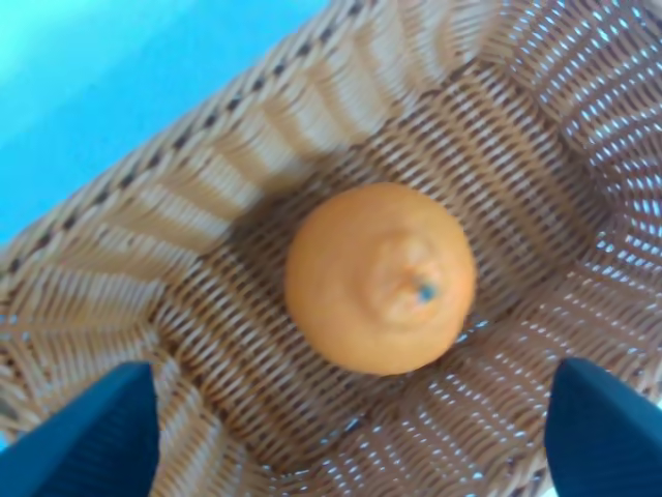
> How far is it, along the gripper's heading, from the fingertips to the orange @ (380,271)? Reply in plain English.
Ignoring sideways offset, the orange @ (380,271) is ahead of the fingertips along the approach axis by 11.4 cm.
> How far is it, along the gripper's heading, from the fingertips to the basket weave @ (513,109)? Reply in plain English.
Ignoring sideways offset, the basket weave @ (513,109) is ahead of the fingertips along the approach axis by 21.7 cm.
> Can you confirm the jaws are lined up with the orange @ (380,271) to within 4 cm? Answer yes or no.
yes
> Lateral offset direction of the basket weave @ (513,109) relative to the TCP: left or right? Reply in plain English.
To line up with the basket weave @ (513,109), the gripper must shift right.
